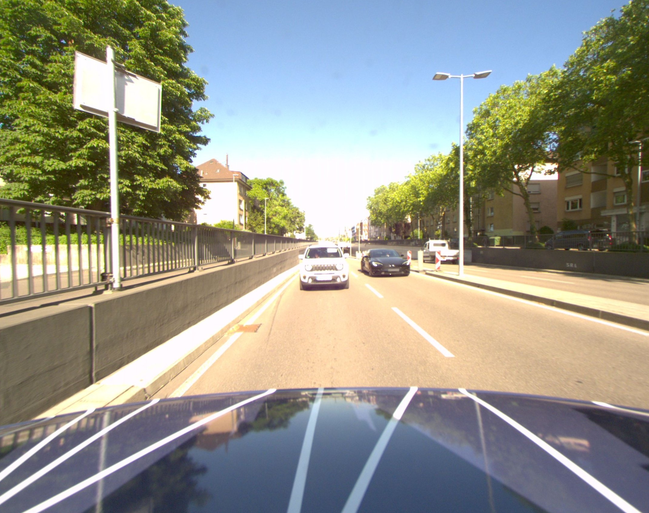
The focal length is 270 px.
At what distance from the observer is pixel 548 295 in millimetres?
7871

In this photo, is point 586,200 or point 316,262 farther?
point 586,200

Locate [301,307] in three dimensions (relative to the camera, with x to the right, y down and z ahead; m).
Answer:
(-0.69, 1.44, 7.86)

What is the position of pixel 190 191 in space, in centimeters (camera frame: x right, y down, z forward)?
(-805, -385, 1614)

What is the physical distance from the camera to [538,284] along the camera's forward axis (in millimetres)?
11753

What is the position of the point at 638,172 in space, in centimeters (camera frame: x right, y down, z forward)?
(2543, -680, 2255)

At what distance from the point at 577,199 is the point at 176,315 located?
4084cm

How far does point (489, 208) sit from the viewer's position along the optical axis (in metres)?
47.2

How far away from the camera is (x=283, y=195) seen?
191 feet

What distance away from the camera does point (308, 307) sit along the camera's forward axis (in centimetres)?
779

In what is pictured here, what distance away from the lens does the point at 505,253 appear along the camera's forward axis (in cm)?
2180

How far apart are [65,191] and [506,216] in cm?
5035

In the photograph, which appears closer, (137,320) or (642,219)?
(137,320)

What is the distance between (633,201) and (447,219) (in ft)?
127

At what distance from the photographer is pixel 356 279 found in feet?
46.5

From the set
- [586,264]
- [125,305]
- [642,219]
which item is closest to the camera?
[125,305]

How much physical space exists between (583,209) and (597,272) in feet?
70.0

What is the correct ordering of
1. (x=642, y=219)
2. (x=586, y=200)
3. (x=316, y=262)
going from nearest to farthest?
(x=316, y=262), (x=642, y=219), (x=586, y=200)

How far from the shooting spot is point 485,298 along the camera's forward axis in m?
8.26

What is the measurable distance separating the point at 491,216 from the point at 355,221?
896 inches

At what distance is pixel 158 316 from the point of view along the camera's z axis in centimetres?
398

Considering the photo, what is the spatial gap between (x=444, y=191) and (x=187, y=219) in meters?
44.7
